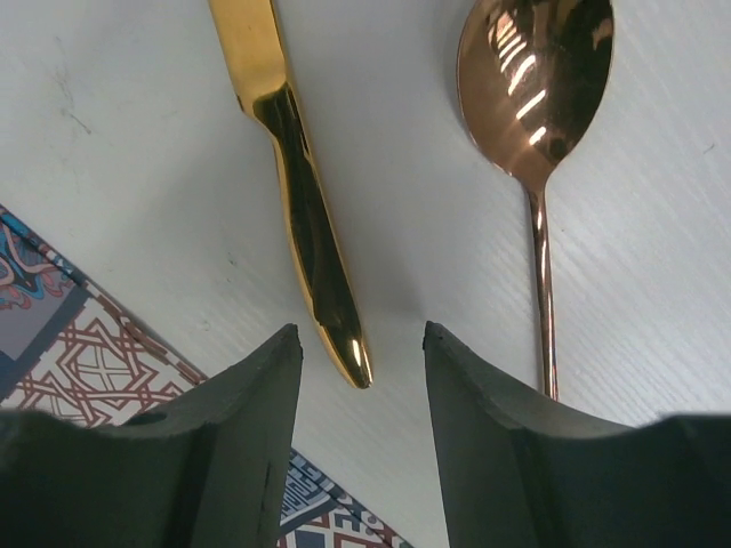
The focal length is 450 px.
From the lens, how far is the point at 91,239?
160 mm

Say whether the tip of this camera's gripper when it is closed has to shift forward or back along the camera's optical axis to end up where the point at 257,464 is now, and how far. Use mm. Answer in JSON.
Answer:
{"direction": "back", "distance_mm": 61}

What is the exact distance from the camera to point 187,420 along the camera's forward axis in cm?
7.1

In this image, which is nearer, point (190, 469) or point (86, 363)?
point (190, 469)

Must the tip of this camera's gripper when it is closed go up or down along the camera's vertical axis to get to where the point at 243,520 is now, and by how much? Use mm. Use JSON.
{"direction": "down", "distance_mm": 25}

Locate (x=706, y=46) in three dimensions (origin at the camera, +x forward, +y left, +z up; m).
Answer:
(0.119, -0.092, 0.063)

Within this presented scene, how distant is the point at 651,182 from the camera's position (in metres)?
0.133

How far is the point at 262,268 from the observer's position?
0.157m

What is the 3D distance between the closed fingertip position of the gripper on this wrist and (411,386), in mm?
36

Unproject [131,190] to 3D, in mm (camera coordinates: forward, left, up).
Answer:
(151, 80, 31)

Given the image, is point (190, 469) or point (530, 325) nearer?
point (190, 469)

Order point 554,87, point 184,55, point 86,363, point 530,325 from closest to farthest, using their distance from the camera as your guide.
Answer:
point 554,87
point 184,55
point 530,325
point 86,363

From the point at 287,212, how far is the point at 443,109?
0.191 feet

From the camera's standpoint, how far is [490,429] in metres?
0.072

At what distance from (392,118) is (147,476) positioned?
0.377ft

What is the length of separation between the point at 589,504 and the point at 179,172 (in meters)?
0.145

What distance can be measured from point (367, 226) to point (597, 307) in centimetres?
8.3

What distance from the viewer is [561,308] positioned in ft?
0.498

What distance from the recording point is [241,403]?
82 mm

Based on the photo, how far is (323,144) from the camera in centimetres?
13.9

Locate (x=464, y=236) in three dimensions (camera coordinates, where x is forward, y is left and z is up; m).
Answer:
(0.146, -0.032, 0.014)

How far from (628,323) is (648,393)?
0.031 meters

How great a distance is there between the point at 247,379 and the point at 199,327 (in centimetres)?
8.4

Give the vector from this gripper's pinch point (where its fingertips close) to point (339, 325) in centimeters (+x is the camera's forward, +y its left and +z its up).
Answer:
(0.8, 0.8, 0.1)

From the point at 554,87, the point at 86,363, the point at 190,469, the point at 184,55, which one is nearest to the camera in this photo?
the point at 190,469

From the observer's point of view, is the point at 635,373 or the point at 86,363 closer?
the point at 635,373

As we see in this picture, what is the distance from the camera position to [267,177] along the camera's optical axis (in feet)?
0.475
